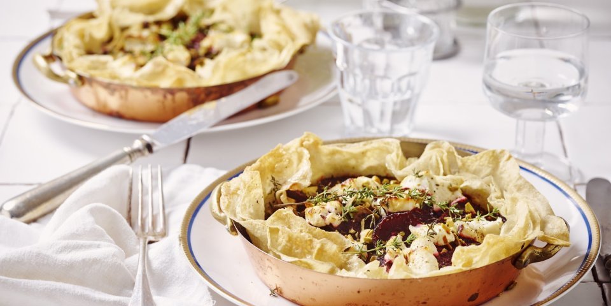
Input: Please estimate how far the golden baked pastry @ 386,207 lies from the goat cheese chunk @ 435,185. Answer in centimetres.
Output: 3.8 cm.
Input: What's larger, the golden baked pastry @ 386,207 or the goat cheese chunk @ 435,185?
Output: The golden baked pastry.
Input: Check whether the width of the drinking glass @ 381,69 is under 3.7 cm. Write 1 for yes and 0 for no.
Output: 0
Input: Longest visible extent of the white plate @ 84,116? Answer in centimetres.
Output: 25.8 cm.
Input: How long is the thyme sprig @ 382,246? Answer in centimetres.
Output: 4.3 cm.
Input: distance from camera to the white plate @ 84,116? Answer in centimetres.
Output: 94.5 cm.
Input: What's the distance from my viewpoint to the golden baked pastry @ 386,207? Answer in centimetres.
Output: 72.7 cm.
